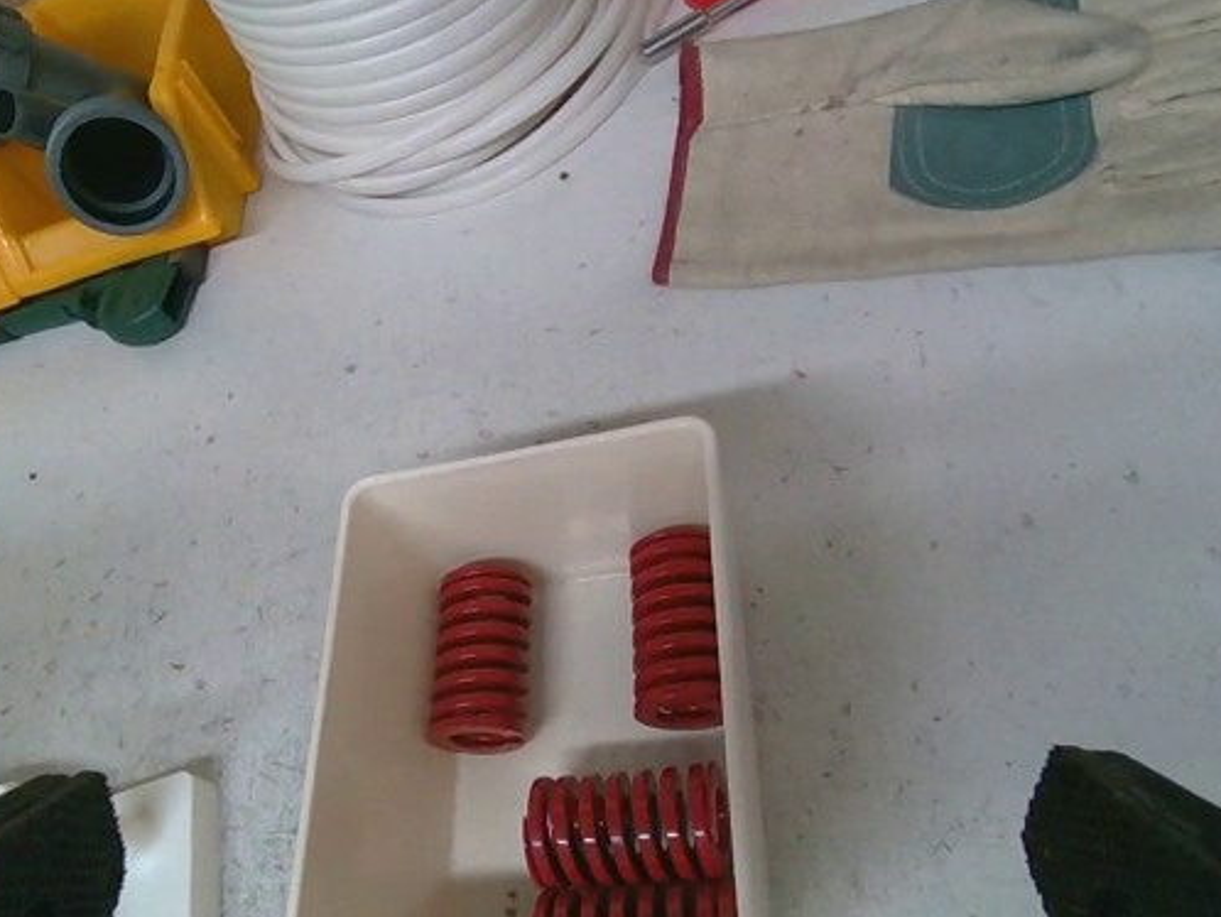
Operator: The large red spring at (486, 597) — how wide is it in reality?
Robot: Roughly 27 millimetres
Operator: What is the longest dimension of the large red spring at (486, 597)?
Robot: Roughly 57 millimetres
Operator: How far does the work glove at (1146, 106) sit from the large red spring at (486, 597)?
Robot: Roughly 278 millimetres
